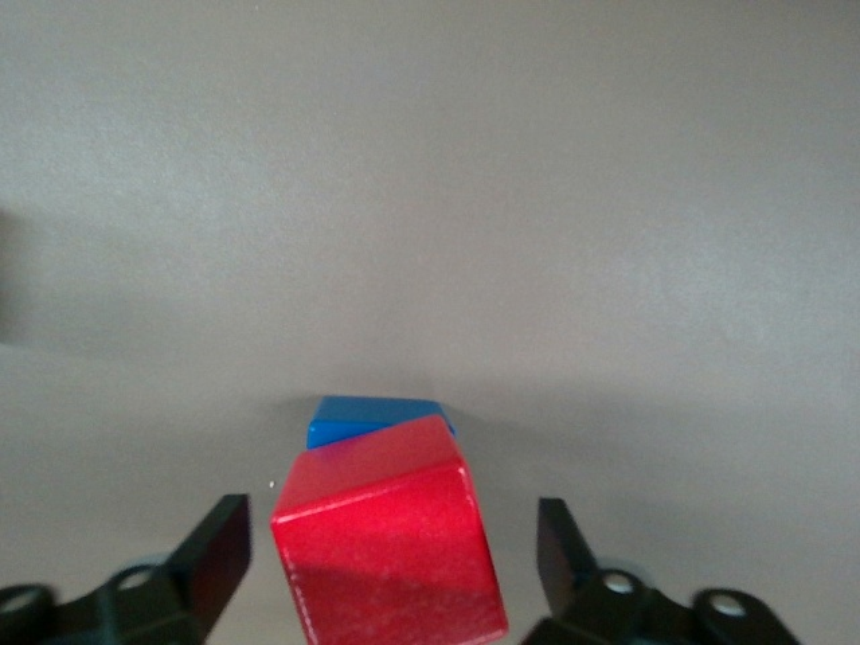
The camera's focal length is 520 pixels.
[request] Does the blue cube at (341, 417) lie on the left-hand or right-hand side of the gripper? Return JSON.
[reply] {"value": "left"}
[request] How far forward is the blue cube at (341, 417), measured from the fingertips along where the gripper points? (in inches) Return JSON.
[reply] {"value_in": 0.8}
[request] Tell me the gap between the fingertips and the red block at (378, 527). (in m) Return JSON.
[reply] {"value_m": 0.039}
